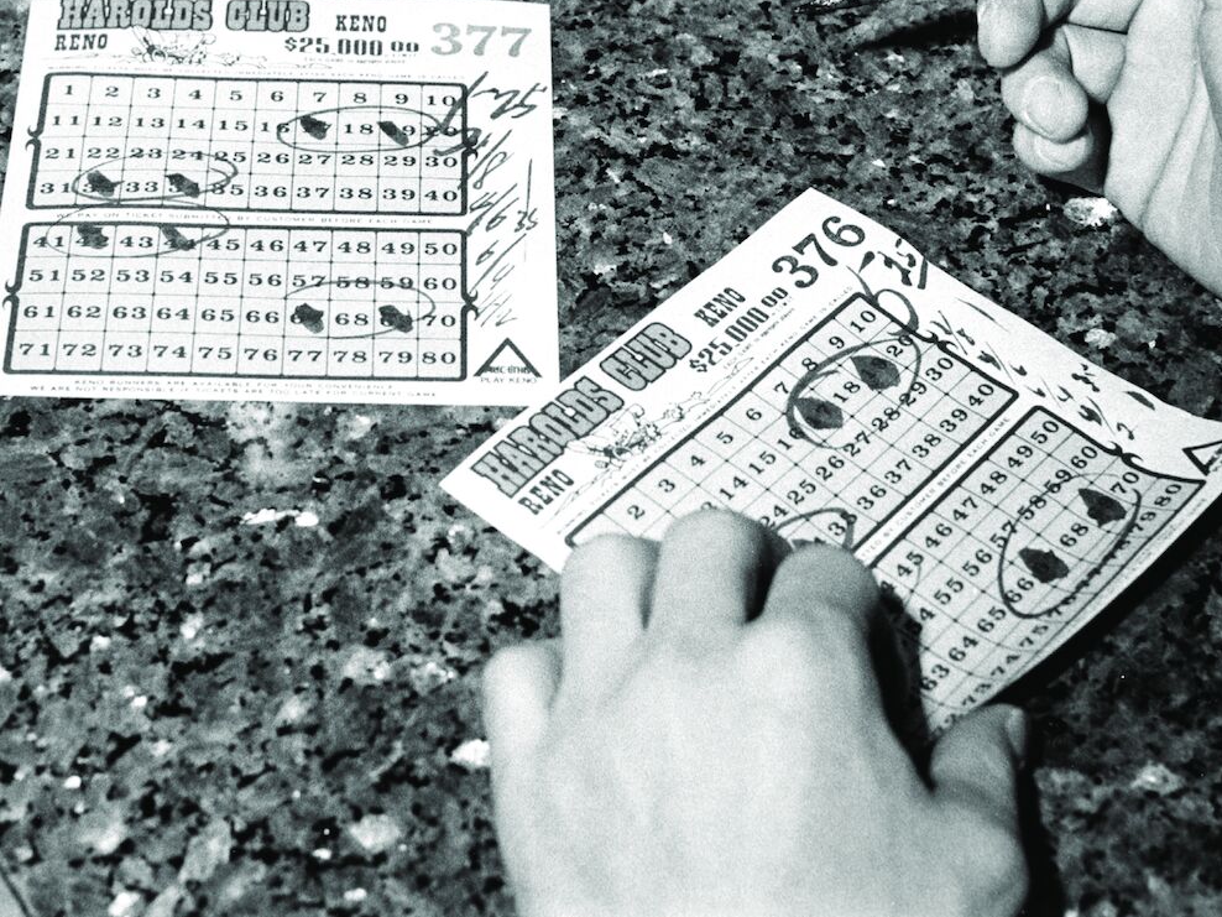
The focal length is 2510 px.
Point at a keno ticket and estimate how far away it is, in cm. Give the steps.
Location: (871, 447)
Opposite edges: (521, 417), (1210, 500)
Apparent size = sqrt((1210 - 521)^2 + (500 - 417)^2) = 694 px
True size ≈ 15.5 cm
Distance from the camera = focal length * true size / apparent size = 2510 * 15.5 / 694 = 56.1 cm
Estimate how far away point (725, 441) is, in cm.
56.0
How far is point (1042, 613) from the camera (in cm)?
53.4
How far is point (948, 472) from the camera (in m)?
0.56
